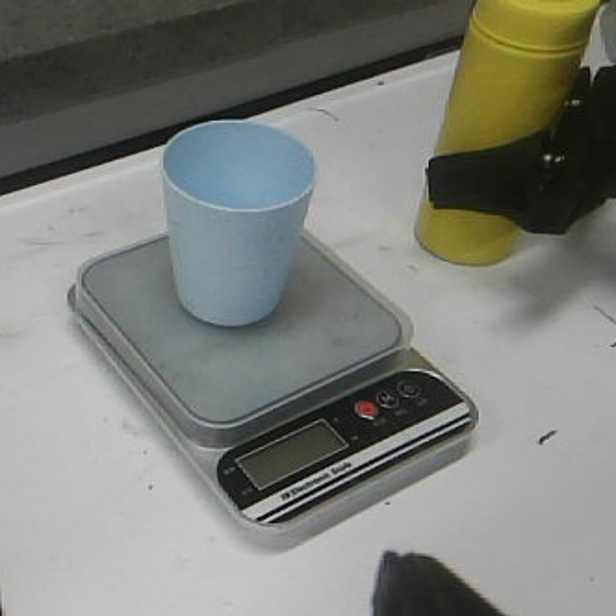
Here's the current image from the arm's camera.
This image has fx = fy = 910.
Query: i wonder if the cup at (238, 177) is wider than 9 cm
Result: No
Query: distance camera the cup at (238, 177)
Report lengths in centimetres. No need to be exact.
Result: Close to 46 cm.
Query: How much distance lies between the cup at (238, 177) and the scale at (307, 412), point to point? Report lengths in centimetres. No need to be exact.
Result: Straight line: 12 cm.
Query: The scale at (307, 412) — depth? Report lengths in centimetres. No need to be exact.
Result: 46 cm from the camera.
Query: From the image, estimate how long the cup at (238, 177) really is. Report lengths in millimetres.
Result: I'd put the cup at (238, 177) at 101 mm.
